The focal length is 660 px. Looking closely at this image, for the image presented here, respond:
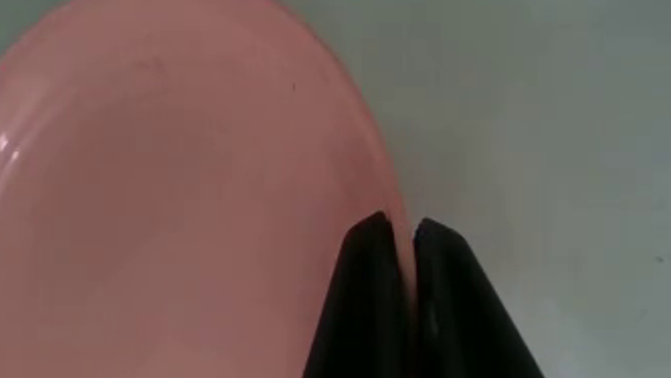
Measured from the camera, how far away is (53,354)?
0.561 feet

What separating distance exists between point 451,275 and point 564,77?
0.084 m

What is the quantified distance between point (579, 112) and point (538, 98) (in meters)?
0.011

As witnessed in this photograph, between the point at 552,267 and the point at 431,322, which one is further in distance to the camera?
the point at 552,267

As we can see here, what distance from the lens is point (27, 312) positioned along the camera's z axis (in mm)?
177

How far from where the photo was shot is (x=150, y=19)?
0.160 meters

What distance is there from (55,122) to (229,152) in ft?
0.183

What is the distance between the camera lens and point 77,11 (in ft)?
0.562

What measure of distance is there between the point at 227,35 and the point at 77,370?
0.093 m

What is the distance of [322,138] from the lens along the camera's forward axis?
141mm

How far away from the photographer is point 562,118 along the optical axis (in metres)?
0.160

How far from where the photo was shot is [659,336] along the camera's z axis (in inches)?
4.84

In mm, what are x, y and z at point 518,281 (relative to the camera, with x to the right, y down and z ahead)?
(40, 21, 142)

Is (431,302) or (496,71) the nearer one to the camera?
(431,302)

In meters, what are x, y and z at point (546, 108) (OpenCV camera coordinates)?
(0.052, -0.019, 0.163)

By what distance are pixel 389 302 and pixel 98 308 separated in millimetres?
98

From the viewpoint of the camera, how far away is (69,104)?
0.175 meters

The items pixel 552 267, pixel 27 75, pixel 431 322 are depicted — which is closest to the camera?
pixel 431 322

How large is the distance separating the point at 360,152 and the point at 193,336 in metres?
0.063

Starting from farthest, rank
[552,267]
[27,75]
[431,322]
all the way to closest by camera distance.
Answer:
1. [27,75]
2. [552,267]
3. [431,322]

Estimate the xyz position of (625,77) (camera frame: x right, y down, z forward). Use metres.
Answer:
(0.070, -0.026, 0.158)

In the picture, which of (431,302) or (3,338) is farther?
(3,338)

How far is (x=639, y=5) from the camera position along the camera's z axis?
16.8 centimetres
